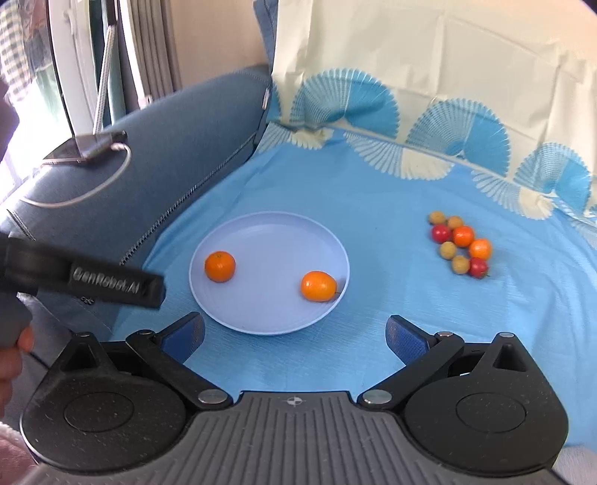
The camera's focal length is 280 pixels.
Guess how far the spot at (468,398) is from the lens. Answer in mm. 50 mm from the camera.
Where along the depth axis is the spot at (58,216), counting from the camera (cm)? Roughly 22.4 cm from the viewpoint.
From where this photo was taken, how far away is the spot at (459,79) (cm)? Around 45.2 cm.
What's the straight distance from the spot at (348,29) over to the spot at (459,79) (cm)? approx 26.9 cm
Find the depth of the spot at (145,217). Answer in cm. Depth: 34.4 cm.
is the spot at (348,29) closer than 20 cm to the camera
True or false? false
